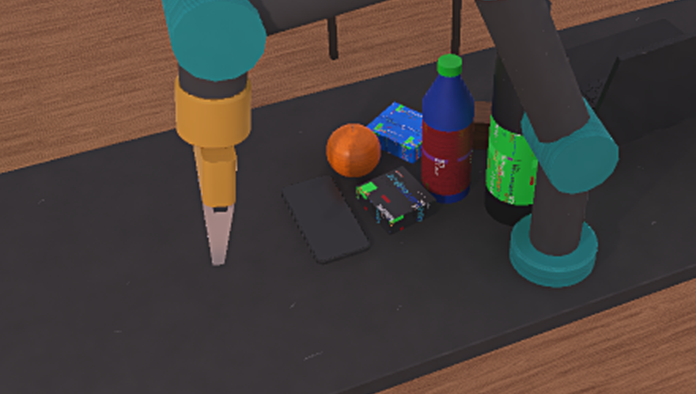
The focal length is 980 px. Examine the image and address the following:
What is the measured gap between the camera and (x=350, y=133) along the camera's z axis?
4.356 feet

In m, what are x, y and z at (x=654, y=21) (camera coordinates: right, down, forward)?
(0.512, -0.294, 1.622)

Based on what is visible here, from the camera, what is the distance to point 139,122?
2901mm

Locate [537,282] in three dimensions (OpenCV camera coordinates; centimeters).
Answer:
(23.3, 10.5, 120.0)

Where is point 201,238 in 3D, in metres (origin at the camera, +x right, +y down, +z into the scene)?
(-0.189, 0.054, 1.291)

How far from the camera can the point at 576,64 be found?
152.1 cm

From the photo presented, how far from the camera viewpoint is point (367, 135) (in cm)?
133.1

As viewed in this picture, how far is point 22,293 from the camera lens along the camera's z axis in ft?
4.050

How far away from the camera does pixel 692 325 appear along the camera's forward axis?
225.8cm

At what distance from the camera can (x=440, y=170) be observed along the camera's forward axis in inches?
50.42

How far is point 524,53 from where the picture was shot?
3.180 feet

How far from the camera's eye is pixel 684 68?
1287 mm
